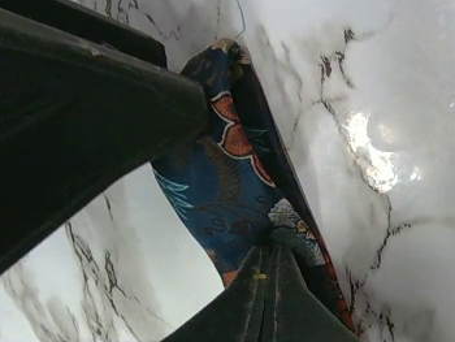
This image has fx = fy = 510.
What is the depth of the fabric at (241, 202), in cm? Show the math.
Actual span ≈ 3.4 cm
Endpoints: (186, 225), (297, 180)
Apparent span = sqrt((297 - 186)^2 + (225 - 180)^2) = 120 px
Distance from the camera = focal length * actual span / apparent span = 510 * 3.4 / 120 = 14.4 cm
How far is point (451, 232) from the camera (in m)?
0.132
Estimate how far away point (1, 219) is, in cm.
10.6
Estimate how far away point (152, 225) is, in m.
0.177
